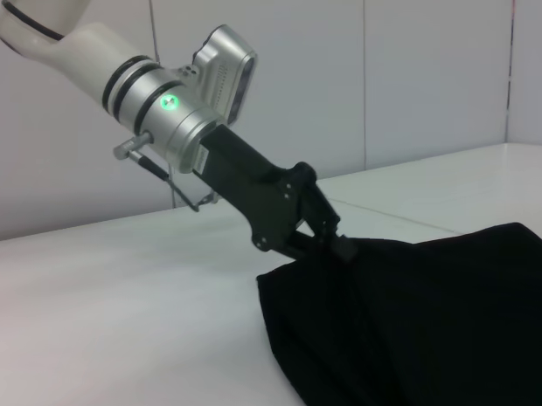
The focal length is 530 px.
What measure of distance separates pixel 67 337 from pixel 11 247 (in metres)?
0.30

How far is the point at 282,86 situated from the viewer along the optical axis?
2.967 ft

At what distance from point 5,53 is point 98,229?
255mm

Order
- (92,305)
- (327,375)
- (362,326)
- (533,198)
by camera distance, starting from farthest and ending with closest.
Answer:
(533,198) > (92,305) > (362,326) > (327,375)

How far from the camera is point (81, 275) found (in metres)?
0.56

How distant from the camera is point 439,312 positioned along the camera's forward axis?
407mm

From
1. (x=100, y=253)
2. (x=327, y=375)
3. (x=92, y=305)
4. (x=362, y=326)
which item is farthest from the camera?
(x=100, y=253)

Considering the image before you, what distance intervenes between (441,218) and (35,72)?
22.27 inches

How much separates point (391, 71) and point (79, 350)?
2.635 ft

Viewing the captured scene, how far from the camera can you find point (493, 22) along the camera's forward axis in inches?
43.95

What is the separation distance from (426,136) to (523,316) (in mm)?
738

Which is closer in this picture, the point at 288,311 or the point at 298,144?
the point at 288,311

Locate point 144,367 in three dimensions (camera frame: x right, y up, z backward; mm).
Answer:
(-87, -113, -369)

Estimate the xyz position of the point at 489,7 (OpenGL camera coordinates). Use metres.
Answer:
(0.451, 0.406, -1.102)

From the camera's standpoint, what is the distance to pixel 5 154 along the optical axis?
0.71m

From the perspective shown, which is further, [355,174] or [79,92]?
[355,174]

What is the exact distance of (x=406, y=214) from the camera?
0.70 metres

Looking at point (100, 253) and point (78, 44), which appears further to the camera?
point (100, 253)

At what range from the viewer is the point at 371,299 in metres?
0.42

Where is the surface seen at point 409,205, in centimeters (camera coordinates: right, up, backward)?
(19.5, -0.4, -74.4)

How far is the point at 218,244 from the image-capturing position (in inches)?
24.72

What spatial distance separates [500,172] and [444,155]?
0.678 ft

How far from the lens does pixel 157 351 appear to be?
39.0 centimetres
